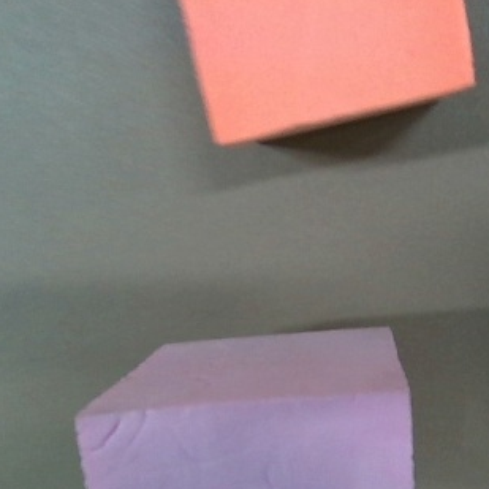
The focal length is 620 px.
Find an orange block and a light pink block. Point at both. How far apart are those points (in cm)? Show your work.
Orange block: pixel (315, 34), depth: about 13.3 cm
Light pink block: pixel (249, 461), depth: about 11.6 cm
Gap across the image: about 9.0 cm
Depth gap = 13.3 - 11.6 = 1.7 cm
Total distance = sqrt(gap across the image^2 + depth gap^2) = sqrt(9.0^2 + 1.7^2) = 9.2 cm
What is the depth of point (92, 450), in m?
0.12
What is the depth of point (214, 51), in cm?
13.5
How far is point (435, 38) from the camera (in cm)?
13.2
